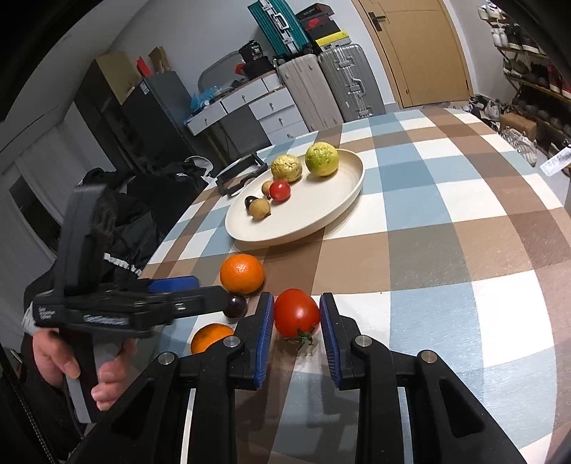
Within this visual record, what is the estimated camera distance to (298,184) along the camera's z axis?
0.338 m

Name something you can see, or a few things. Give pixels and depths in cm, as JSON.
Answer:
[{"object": "round red tomato", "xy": [296, 313], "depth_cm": 12.1}]

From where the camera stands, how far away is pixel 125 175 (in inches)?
28.56

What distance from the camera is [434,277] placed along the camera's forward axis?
0.148 meters

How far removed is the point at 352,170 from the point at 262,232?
0.498 feet

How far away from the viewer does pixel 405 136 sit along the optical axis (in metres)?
0.320

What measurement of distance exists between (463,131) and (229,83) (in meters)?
2.467

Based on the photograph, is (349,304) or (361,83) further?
(361,83)

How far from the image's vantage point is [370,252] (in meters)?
0.196

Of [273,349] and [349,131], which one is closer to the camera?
[273,349]

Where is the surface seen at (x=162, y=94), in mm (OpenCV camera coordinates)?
(-1388, -1593, 1541)

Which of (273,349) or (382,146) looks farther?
(382,146)

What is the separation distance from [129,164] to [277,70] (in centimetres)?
225.7

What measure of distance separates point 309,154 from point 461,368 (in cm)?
30.5

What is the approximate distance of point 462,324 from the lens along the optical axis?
11.3cm

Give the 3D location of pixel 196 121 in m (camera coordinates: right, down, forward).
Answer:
(-0.979, -1.244, 1.744)

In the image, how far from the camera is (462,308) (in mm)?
120

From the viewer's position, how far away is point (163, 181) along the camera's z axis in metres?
0.800
